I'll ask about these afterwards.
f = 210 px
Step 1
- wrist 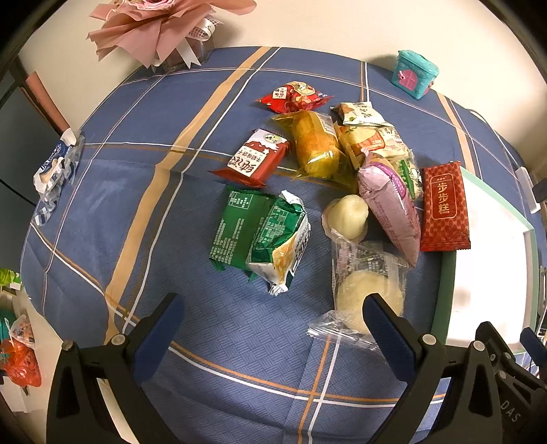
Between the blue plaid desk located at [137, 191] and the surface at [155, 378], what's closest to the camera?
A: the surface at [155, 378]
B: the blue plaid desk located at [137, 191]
A

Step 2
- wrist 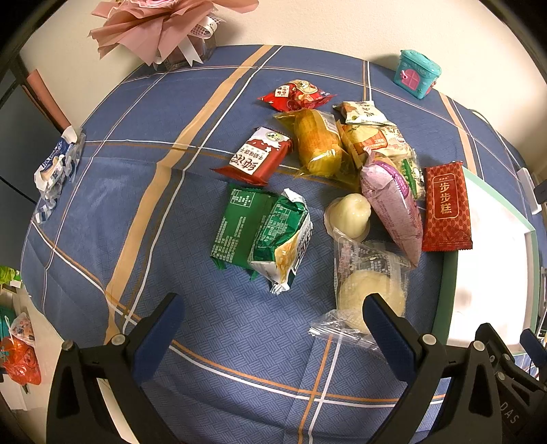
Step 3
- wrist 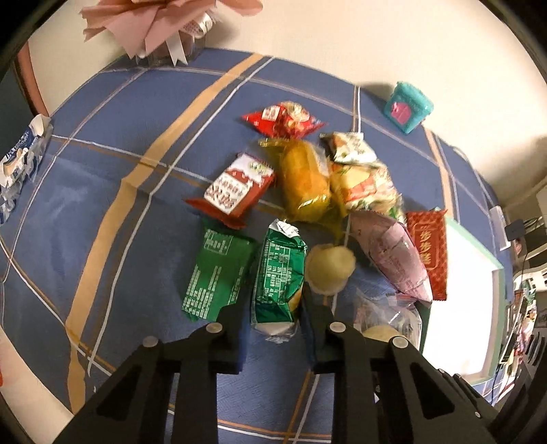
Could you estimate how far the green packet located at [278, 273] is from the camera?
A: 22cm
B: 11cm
B

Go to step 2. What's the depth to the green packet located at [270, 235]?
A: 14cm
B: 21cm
A

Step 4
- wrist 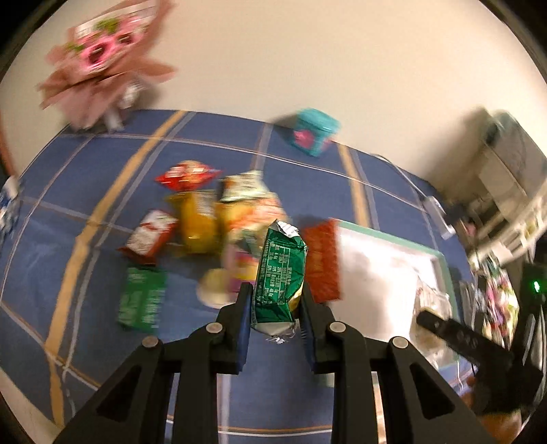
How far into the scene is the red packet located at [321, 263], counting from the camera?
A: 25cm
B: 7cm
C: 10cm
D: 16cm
A

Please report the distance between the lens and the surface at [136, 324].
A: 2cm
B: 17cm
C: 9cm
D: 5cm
B

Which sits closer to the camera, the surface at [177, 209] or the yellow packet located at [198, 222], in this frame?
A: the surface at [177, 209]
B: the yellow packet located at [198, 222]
B

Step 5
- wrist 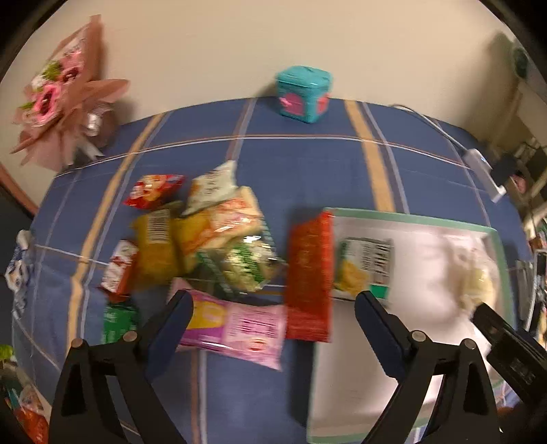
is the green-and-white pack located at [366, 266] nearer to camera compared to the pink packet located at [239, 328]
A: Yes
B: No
B

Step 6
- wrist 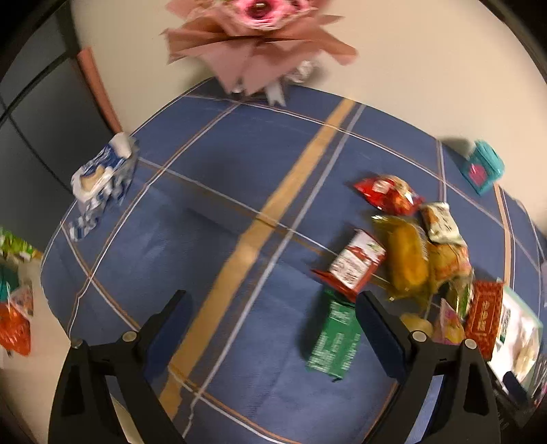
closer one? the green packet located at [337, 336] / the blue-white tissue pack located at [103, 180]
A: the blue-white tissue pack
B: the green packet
B

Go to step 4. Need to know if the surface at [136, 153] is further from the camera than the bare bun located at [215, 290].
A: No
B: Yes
B

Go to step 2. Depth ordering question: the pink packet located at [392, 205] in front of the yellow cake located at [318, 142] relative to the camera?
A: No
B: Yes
B

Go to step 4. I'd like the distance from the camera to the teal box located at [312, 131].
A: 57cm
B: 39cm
B

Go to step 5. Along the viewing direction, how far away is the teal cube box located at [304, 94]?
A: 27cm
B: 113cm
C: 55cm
A

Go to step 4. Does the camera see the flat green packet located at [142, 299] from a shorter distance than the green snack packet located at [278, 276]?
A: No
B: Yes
A

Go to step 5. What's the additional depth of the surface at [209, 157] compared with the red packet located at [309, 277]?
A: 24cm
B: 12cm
B

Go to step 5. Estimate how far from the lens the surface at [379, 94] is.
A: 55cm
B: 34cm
B

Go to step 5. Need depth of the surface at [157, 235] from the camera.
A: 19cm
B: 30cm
A

